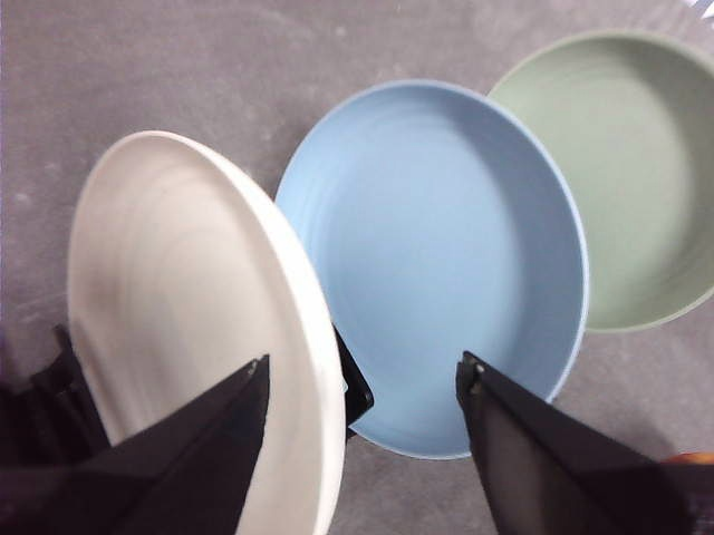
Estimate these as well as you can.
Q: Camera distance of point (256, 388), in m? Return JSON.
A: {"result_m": 0.114}
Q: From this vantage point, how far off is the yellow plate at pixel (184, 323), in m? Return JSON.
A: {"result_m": 0.237}
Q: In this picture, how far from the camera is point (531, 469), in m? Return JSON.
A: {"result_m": 0.091}
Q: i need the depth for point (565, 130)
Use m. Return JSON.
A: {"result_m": 0.370}
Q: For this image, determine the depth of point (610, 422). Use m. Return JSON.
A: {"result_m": 0.381}
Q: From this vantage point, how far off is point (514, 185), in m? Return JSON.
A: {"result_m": 0.249}
